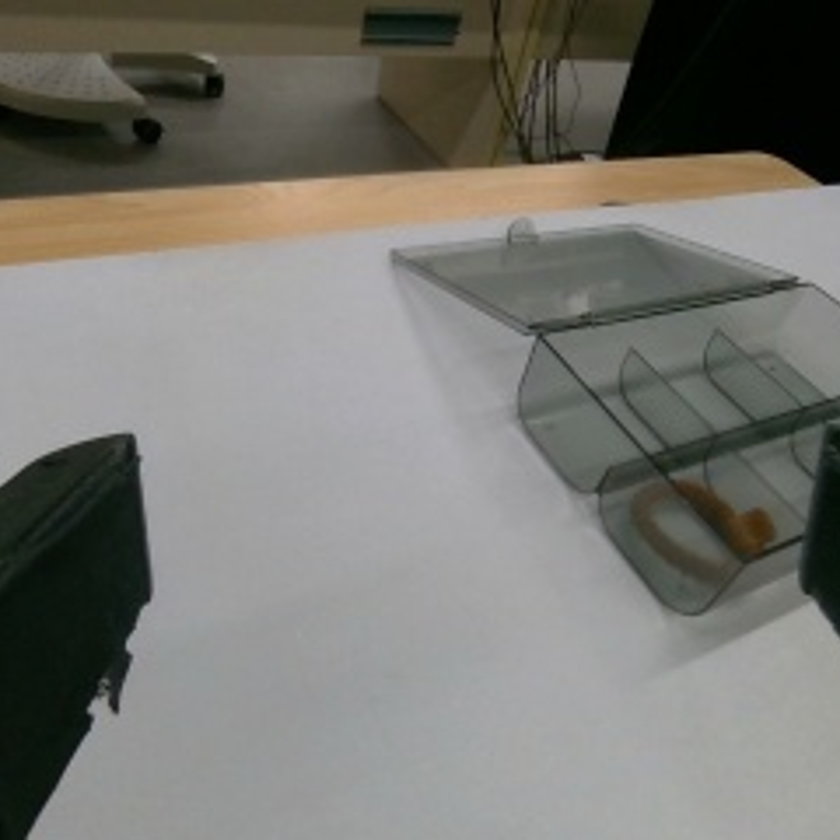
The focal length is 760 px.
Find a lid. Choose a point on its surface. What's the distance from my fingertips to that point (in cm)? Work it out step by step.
Where the fingertips would meet: at (460, 470), depth ≈ 11.4 cm
Lid: at (572, 278), depth ≈ 41.1 cm
Forward = object depth − fingertip depth = 41.1 − 11.4 = 29.7 cm
Right of the fingertips ≈ 8.5 cm
Down from the fingertips ≈ -8.5 cm
Distance = √(forward² + right² + down²) = √(29.7² + 8.5² + (-8.5)²) = 32.0 cm
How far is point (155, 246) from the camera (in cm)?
42.2
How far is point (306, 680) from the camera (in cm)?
23.6
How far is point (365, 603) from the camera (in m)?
0.26
